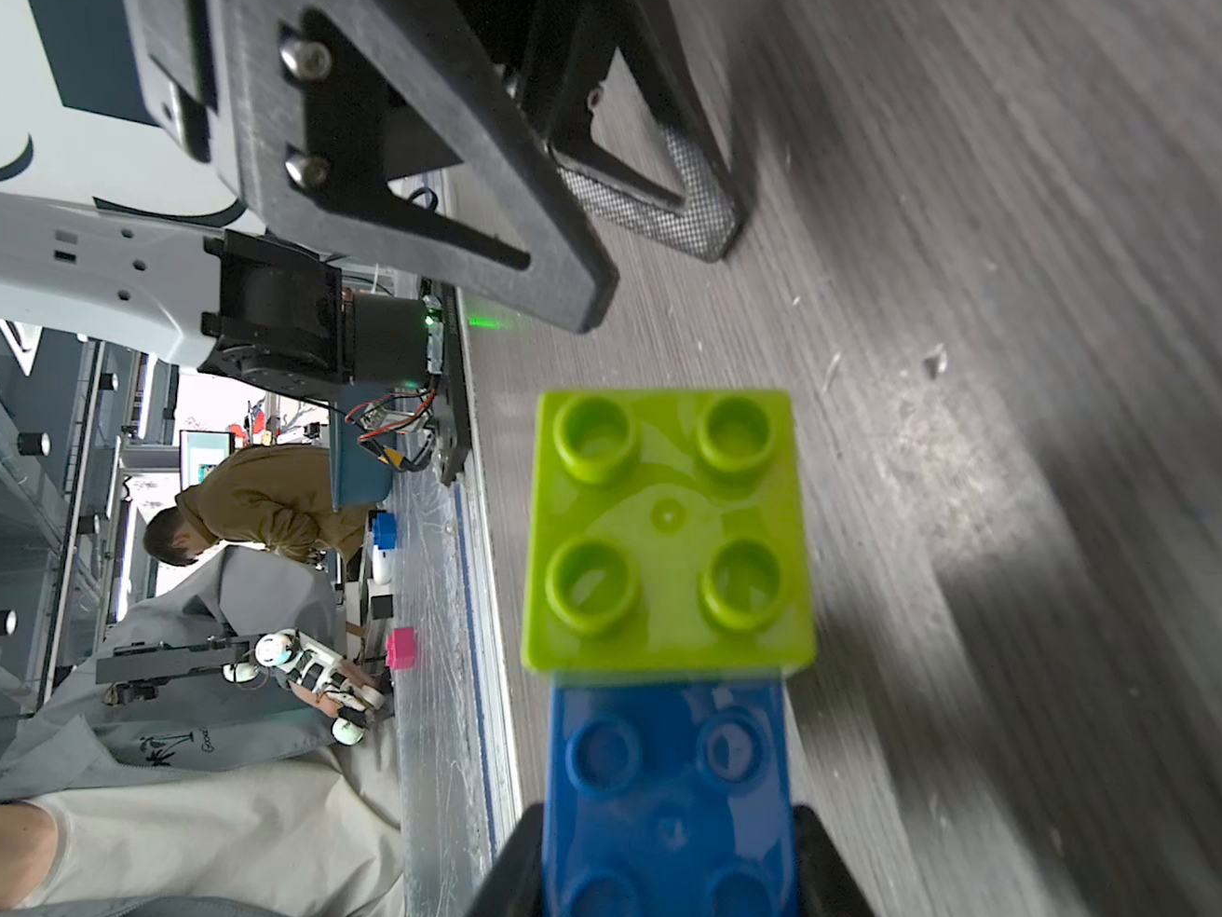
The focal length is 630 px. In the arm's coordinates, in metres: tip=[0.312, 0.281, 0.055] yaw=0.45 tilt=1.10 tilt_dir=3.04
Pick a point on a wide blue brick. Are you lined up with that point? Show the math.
Wide blue brick: pixel (672, 801)
Going straight down, the gripper lands at: (890, 771)
Error right in the image: about 0.017 m (measured in the arm's xy plane; from this camera angle, the point appears left of the landing spot)
Error up in the image: about 0.014 m (measured in the arm's xy plane; from this camera angle, the point appears below the landing spot)
Image right, in the arm's axes = (cos(yaw), sin(yaw)) = (cos(0.45), sin(0.45)) = (0.900, 0.435)
Image up, in the arm's axes = (-sin(yaw), cos(yaw)) = (-0.435, 0.900)
Move = error right * image right + error up * image up = 0.017 * (0.900, 0.435) + 0.014 * (-0.435, 0.900) = (0.009, 0.020) m
Target = tip + move = (0.312, 0.281) + (0.009, 0.020) = (0.321, 0.301) m
Distance to move = sqrt(0.009^2 + 0.020^2) = 0.022 m
Lined up (within 0.02 m)? 0.022 >= 0.02, so no
